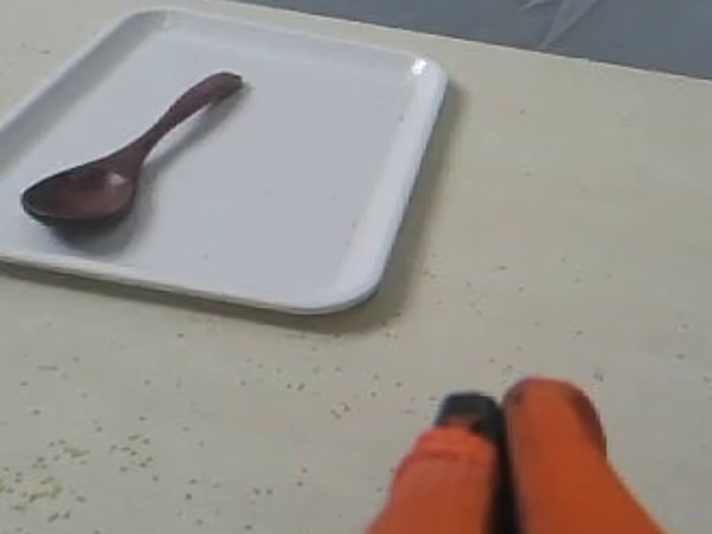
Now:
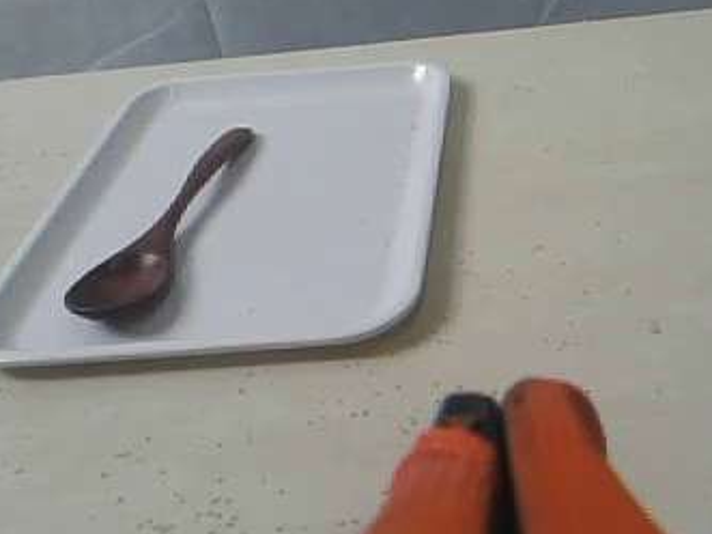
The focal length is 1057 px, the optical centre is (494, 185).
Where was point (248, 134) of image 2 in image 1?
[237, 81]
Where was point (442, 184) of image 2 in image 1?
[419, 181]
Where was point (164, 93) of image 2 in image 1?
[160, 18]
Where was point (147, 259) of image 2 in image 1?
[112, 179]
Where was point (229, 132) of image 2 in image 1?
[218, 74]
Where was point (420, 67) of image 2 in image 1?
[420, 61]
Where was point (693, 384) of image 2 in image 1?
[626, 438]
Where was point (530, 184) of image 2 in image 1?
[505, 203]
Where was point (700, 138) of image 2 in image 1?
[676, 202]
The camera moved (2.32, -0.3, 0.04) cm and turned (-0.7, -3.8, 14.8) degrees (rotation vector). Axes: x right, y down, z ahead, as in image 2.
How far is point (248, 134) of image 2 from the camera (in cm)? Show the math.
In image 1: (237, 81)
Lens distortion: small
Without the rotation = (237, 81) rotated by (0.7, 3.8, -14.8) degrees = (290, 129)
Shift in x = 290 - 248 = 42 px
Pixels from centre = 290 - 494 = -204 px
Depth = (focal length · move right - pixels from centre · move ahead) / shift = (1057 · 2.32 - (-204) · 0.04) / 42 = (2452.24 - (-8.16)) / 42 = 2460.4 / 42 = 58.6 cm
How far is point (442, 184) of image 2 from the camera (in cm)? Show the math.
In image 1: (419, 181)
Lens distortion: small
Without the rotation = (419, 181) rotated by (0.7, 3.8, -14.8) degrees = (488, 179)
Shift in x = 488 - 442 = 46 px
Pixels from centre = 488 - 494 = -6 px
Depth = (focal length · move right - pixels from centre · move ahead) / shift = (1057 · 2.32 - (-6) · 0.04) / 46 = (2452.24 - (-0.24)) / 46 = 2452.48 / 46 = 53.3 cm
